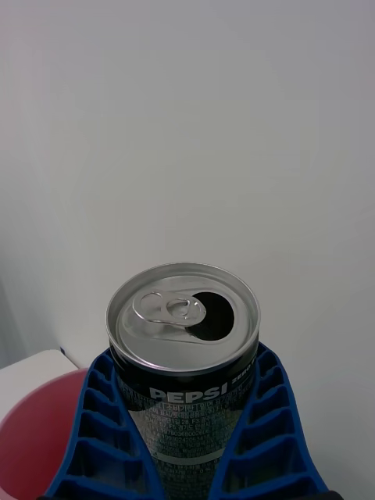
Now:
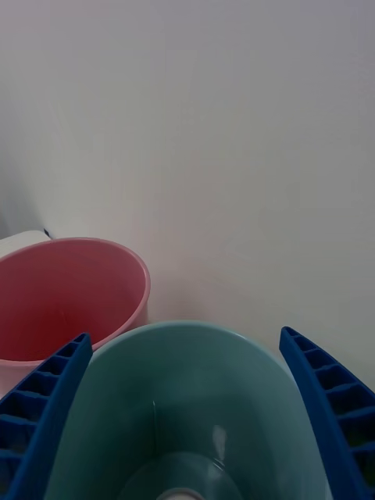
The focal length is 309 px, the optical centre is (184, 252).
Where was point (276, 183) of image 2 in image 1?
[268, 310]
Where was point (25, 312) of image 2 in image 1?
[46, 444]
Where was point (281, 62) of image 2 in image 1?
[257, 222]
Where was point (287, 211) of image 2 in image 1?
[281, 334]
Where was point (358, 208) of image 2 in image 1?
[339, 332]
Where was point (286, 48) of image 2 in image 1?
[259, 214]
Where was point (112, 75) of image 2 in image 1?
[127, 224]
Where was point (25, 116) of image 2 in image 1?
[51, 249]
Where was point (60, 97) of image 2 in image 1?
[83, 237]
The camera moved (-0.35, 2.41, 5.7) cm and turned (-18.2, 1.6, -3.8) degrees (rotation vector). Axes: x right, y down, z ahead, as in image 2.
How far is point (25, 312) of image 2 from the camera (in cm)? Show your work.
Same point in image 1: (46, 444)
Lens distortion: too large to triangulate
Depth: about 34.4 cm
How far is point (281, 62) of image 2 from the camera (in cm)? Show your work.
Same point in image 1: (257, 222)
Lens distortion: too large to triangulate
Depth: about 22.9 cm
